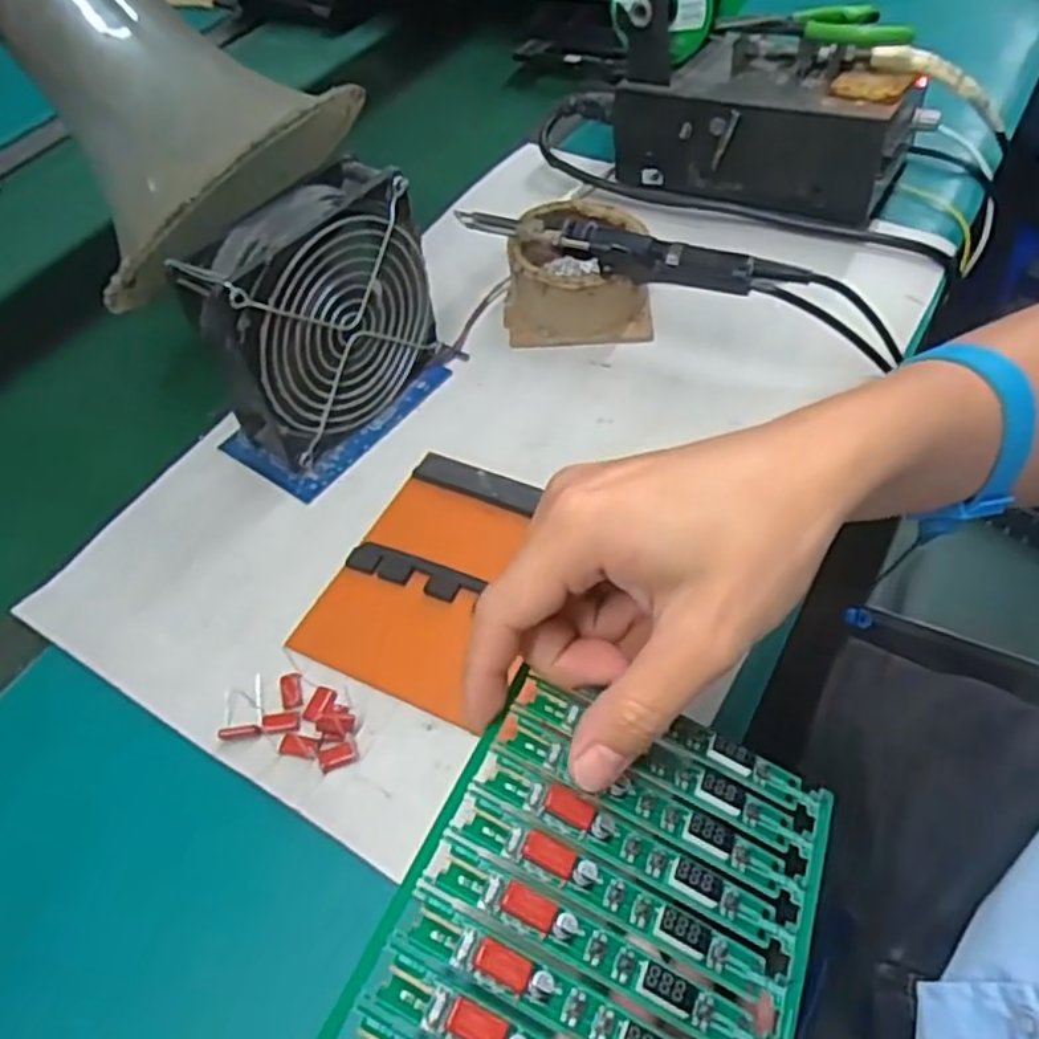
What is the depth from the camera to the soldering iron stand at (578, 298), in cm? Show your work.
Edge pixels: (503, 302), (649, 302)
Real size across the line of sight ~ 8.9 cm
Size in the image = 649 - 503 = 146 px
Focal length ~ 820 px
Distance from the camera = focal length * real size / size in the image = 820 * 8.9 / 146 = 50.0 cm
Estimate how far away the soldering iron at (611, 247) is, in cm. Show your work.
Edge pixels: (456, 211), (791, 282)
Real size across the line of sight ~ 19.2 cm
Size in the image = sqrt((791 - 456)**2 + (282 - 211)**2) = 342 px
Distance from the camera = focal length * real size / size in the image = 820 * 19.2 / 342 = 46.0 cm
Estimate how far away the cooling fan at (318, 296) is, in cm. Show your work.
Edge pixels: (187, 314), (408, 183)
Real size across the line of sight ~ 13.5 cm
Size in the image = sqrt((408 - 187)**2 + (314 - 183)**2) = 257 px
Distance from the camera = focal length * real size / size in the image = 820 * 13.5 / 257 = 43.1 cm
